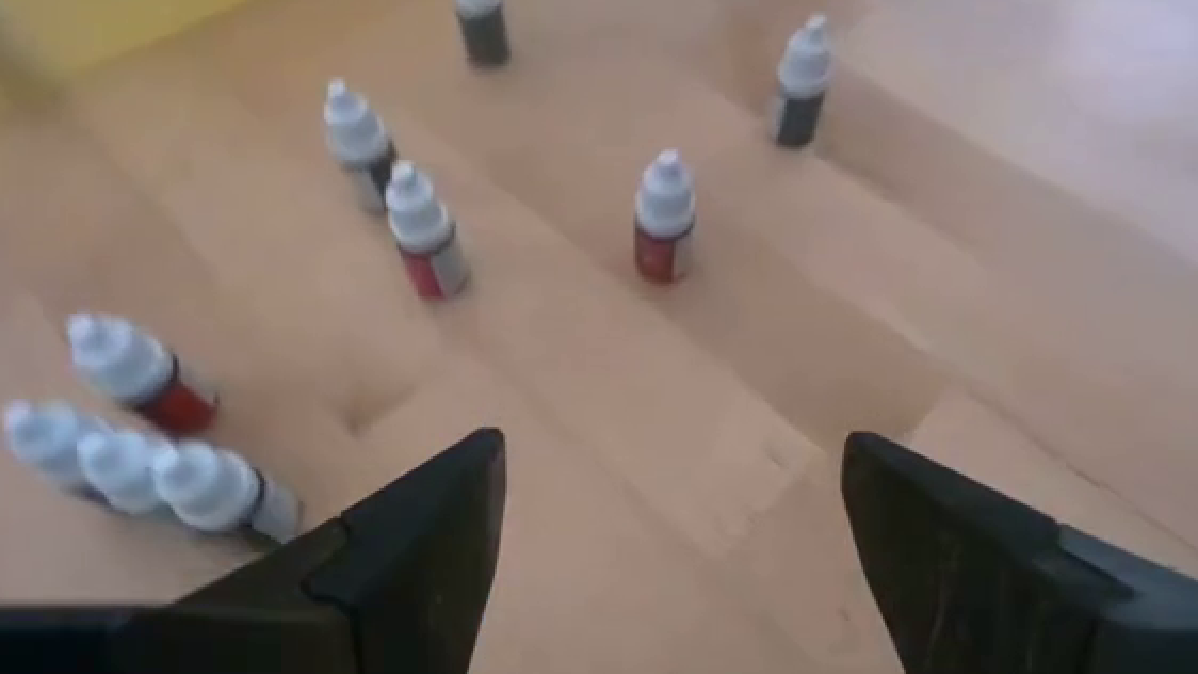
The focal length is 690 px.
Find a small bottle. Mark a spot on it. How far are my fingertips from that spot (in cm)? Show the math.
Where the fingertips would meet: at (687, 453), depth: about 10.9 cm
Small bottle: at (126, 363), depth: about 17.3 cm
Forward = object depth - fingertip depth = 17.3 - 10.9 = 6.4 cm
Right of the fingertips: about -13.5 cm
Down from the fingertips: about -1.1 cm
Total distance = sqrt(forward^2 + right^2 + down^2) = sqrt(6.4^2 + (-13.5)^2 + (-1.1)^2) = 15.0 cm
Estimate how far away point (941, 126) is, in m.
0.265
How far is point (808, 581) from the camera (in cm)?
18.0
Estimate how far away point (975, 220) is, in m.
0.240
